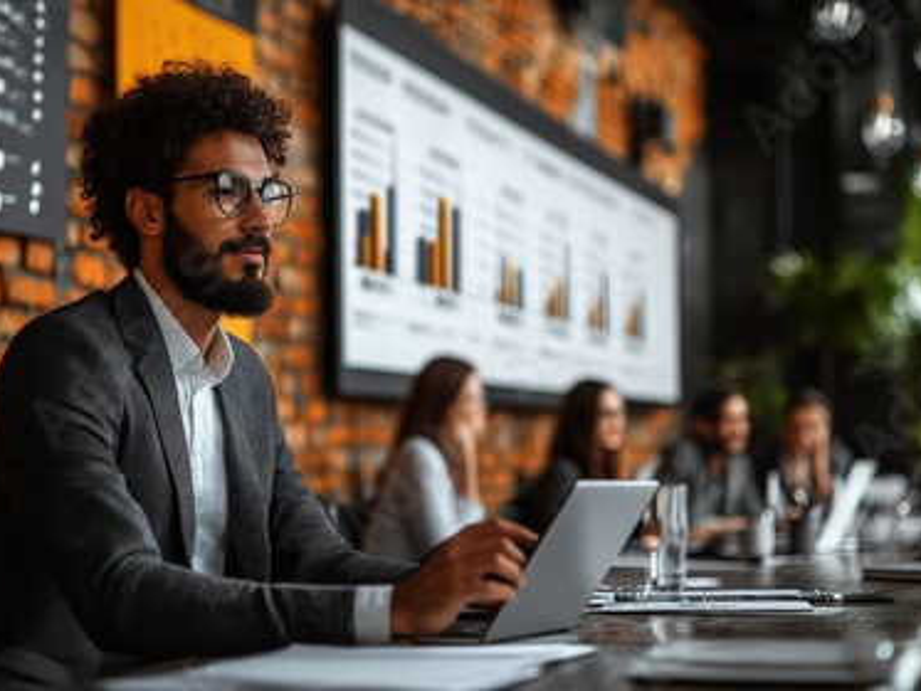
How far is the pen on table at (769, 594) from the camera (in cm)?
238.7
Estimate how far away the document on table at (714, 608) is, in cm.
222.5
